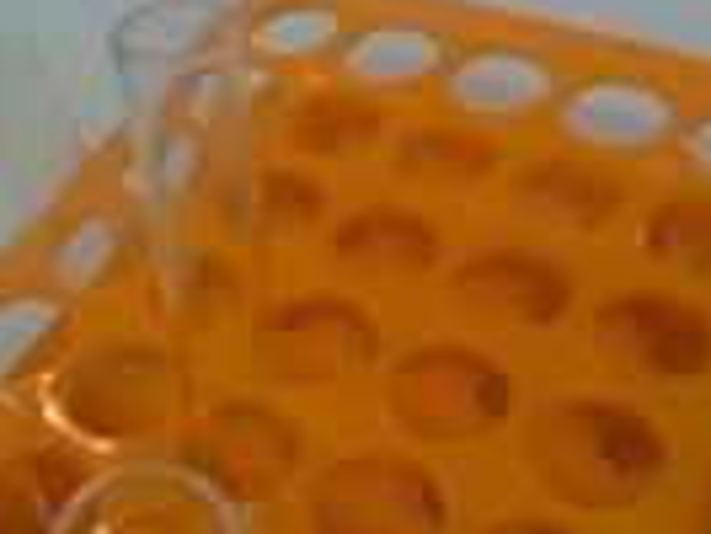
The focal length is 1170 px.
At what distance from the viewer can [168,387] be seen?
0.181 m

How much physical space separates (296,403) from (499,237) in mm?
45

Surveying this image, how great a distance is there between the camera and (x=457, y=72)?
8.95 inches

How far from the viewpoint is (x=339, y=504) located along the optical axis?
169 mm

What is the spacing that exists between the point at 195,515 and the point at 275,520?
7.4 cm

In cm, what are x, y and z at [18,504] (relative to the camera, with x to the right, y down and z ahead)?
(-5.1, 3.6, 17.2)

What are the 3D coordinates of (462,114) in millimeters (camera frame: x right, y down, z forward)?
(19, -28, 216)

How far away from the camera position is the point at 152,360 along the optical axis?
18.5 centimetres

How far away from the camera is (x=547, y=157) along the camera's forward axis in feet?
0.679

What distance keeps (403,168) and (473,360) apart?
0.143 ft

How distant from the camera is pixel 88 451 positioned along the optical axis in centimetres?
17.3

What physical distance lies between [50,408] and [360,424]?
1.89 inches

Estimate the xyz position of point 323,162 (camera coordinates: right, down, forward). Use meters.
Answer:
(-0.006, -0.019, 0.209)

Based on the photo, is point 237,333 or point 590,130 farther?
point 590,130

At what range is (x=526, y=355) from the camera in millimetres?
181

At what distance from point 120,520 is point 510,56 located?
0.154 meters

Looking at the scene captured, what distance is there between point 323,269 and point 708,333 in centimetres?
5.9

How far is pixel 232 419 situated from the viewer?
0.177 m

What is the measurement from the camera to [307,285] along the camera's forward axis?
19.1cm
